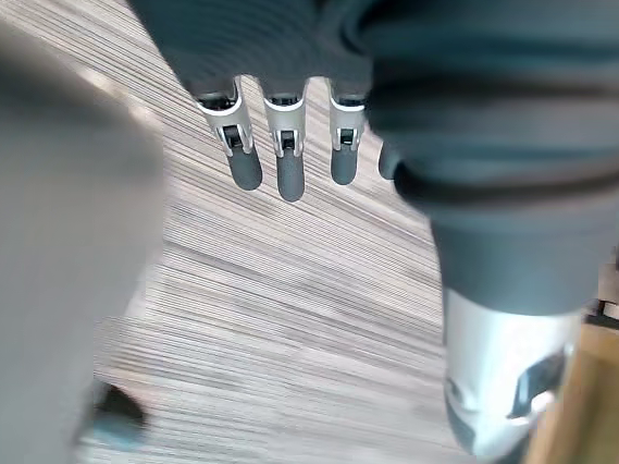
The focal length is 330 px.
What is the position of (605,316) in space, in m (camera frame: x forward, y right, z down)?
(0.667, 0.611, 0.174)

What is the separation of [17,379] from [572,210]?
0.177 m

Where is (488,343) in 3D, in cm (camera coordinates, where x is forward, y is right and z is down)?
(6.8, 3.7, 2.3)

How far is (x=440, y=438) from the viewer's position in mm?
745

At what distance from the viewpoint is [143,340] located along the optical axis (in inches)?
19.25

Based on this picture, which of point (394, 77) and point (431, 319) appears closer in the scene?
point (394, 77)

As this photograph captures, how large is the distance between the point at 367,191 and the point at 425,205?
0.594 meters

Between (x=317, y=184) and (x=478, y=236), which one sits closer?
(x=478, y=236)

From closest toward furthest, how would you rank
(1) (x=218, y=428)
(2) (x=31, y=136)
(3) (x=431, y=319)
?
(2) (x=31, y=136), (1) (x=218, y=428), (3) (x=431, y=319)

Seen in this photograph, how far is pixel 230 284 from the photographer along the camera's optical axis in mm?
540

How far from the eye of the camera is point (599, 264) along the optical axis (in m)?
0.057

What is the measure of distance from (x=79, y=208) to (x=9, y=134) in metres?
0.035

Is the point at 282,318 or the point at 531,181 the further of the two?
the point at 282,318

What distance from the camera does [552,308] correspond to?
0.060 m

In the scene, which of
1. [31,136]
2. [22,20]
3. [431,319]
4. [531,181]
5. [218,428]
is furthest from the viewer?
[431,319]

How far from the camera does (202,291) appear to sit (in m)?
0.523

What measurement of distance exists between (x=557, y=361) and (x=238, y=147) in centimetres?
13.6

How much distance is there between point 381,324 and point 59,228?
629mm

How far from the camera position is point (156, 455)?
500 millimetres

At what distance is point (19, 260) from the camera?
0.110 metres

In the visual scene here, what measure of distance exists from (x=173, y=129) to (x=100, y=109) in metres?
0.390

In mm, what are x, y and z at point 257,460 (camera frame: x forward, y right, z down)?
(568, -91, 399)

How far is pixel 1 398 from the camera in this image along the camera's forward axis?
117 millimetres
